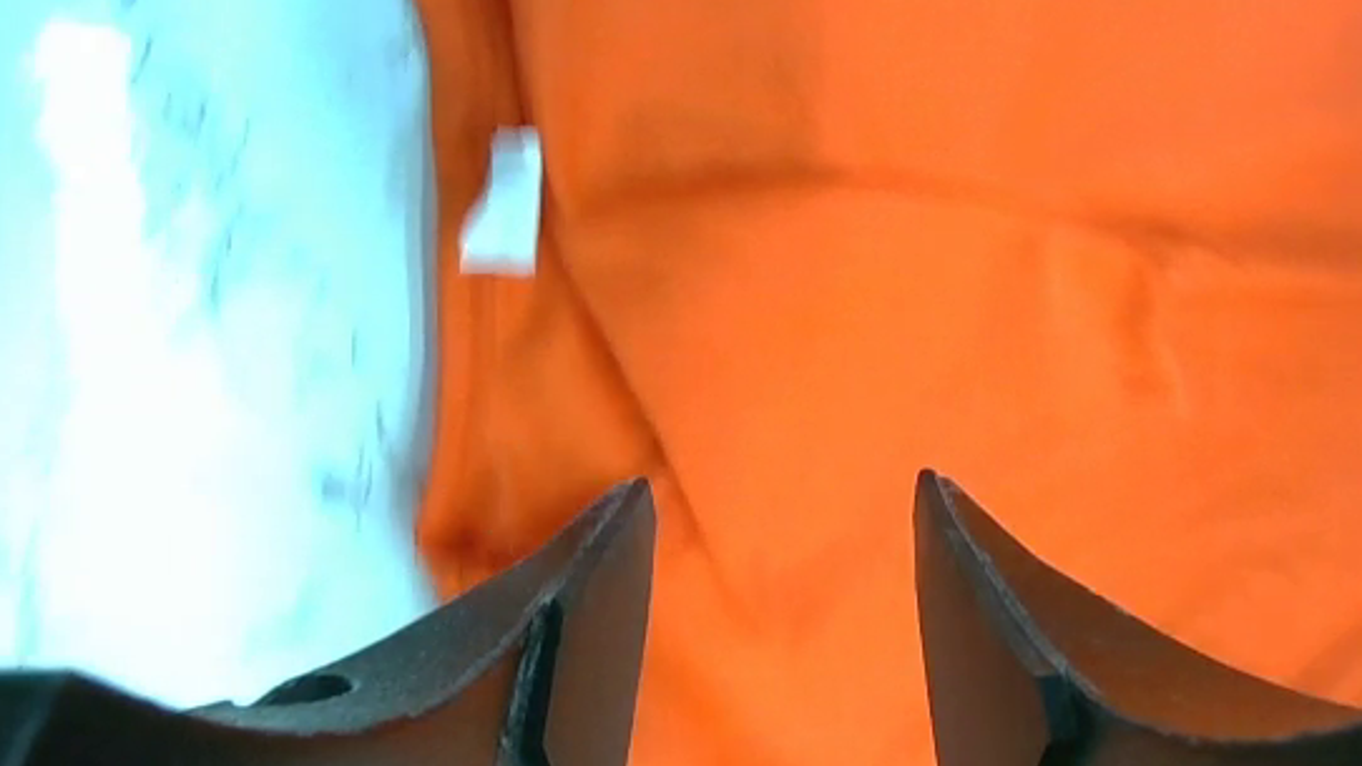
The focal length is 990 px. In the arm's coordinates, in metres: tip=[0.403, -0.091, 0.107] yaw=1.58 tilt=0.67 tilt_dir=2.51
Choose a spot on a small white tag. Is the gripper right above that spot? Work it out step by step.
Small white tag: pixel (503, 222)
Spot straight below the gripper: (610, 332)
Gap right in the image ≈ -0.022 m
Gap up in the image ≈ 0.028 m
Image right, in the arm's axes = (cos(yaw), sin(yaw)) = (cos(1.58), sin(1.58)) = (-0.009, 1.000)
Image up, in the arm's axes = (-sin(yaw), cos(yaw)) = (-1.000, -0.009)
Move = gap right · image right + gap up · image up = -0.022 · (-0.009, 1.000) + 0.028 · (-1.000, -0.009) = (-0.028, -0.022) m
New position = tip + move = (0.403, -0.091) + (-0.028, -0.022) = (0.375, -0.113) m
Distance to move = √((-0.028)² + (-0.022)²) = 0.036 m
Lined up (within 0.02 m)? 0.036 ≥ 0.02, so no
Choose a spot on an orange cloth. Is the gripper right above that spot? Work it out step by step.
Orange cloth: pixel (1094, 172)
Spot straight below the gripper: (610, 332)
Gap right in the image ≈ 0.138 m
Gap up in the image ≈ 0.028 m
Image right, in the arm's axes = (cos(yaw), sin(yaw)) = (cos(1.58), sin(1.58)) = (-0.009, 1.000)
Image up, in the arm's axes = (-sin(yaw), cos(yaw)) = (-1.000, -0.009)
Move = gap right · image right + gap up · image up = 0.138 · (-0.009, 1.000) + 0.028 · (-1.000, -0.009) = (-0.029, 0.138) m
New position = tip + move = (0.403, -0.091) + (-0.029, 0.138) = (0.374, 0.047) m
Distance to move = √((-0.029)² + 0.138²) = 0.141 m
Lined up (within 0.02 m)? 0.141 ≥ 0.02, so no
